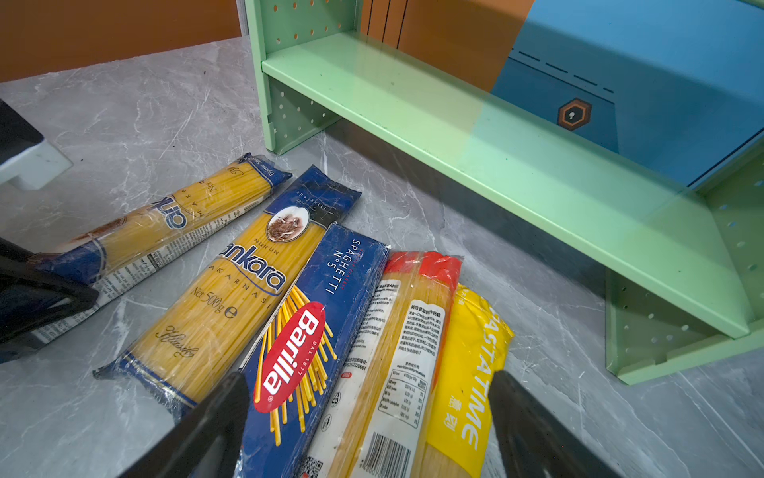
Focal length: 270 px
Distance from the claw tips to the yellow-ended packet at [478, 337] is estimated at 19.7 cm.
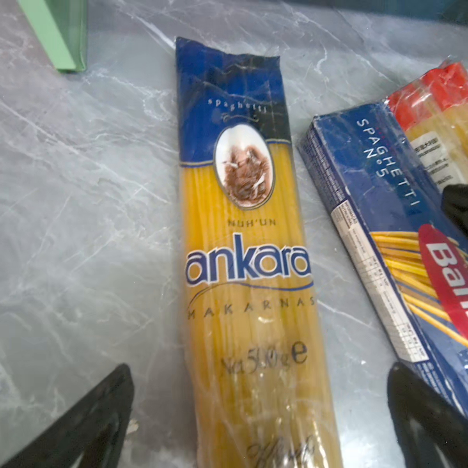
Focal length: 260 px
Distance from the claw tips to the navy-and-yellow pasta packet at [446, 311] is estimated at 11.7 cm.
